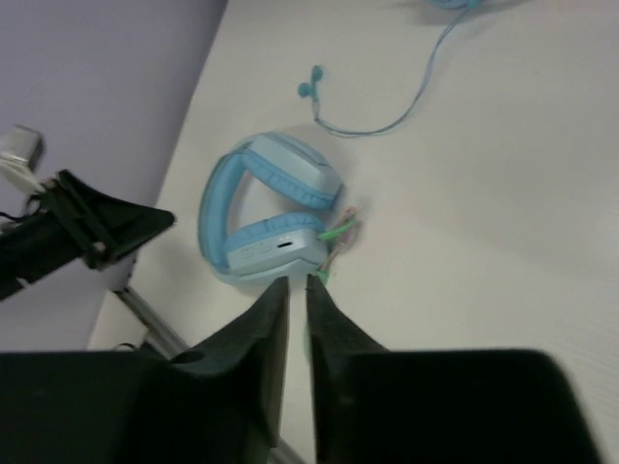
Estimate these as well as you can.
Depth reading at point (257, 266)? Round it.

Approximately 15 inches.

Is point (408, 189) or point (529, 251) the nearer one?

Point (529, 251).

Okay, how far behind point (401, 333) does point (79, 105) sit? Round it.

Approximately 11 inches.

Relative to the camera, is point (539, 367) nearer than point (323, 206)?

Yes.

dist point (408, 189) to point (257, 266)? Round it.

Approximately 7 inches.

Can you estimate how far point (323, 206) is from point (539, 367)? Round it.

Approximately 14 inches.

